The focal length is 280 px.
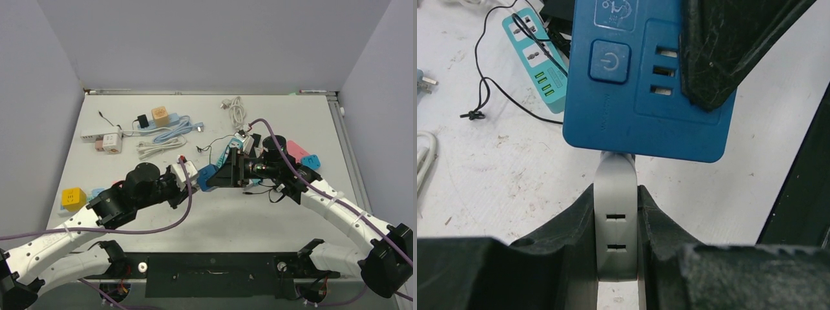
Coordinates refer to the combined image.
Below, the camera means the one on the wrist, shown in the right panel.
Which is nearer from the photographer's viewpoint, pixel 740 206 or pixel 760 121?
pixel 740 206

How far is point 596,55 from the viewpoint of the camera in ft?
0.29

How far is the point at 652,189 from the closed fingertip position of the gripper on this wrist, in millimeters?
207

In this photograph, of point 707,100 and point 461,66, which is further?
point 461,66

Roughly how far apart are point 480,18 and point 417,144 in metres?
0.22

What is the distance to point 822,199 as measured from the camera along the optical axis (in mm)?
327

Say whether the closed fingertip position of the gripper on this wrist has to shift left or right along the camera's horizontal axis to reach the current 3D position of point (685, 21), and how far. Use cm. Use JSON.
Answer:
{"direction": "right", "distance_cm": 2.1}

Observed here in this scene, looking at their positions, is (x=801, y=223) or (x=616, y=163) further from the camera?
(x=801, y=223)

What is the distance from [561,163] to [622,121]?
11.35 inches

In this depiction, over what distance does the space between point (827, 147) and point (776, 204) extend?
101 mm

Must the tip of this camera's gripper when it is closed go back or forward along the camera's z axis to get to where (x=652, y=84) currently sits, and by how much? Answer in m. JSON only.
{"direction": "back", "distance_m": 0.055}

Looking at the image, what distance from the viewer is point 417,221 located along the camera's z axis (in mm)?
367

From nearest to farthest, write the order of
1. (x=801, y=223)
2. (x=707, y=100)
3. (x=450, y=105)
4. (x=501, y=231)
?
(x=707, y=100), (x=801, y=223), (x=501, y=231), (x=450, y=105)

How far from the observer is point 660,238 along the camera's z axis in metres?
0.08

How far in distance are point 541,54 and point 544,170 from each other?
15.8cm

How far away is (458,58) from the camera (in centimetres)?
43.2

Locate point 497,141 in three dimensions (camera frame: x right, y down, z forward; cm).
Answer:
(-17.3, -1.9, 38.8)

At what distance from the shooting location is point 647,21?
0.09m

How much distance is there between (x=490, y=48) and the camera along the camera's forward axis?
43.1 centimetres

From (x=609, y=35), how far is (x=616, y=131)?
1.21 inches

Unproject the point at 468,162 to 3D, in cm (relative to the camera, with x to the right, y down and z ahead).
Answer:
(-21.1, 1.1, 38.3)

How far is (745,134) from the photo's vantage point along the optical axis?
359 mm

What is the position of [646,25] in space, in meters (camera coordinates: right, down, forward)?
(0.007, -0.042, 0.090)

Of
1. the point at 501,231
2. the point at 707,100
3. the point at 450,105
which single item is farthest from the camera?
the point at 450,105

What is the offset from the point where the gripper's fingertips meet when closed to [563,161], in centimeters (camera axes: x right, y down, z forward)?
(-7.7, -1.0, 22.2)

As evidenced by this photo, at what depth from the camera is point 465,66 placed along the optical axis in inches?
16.76

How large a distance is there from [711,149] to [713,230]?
0.26m
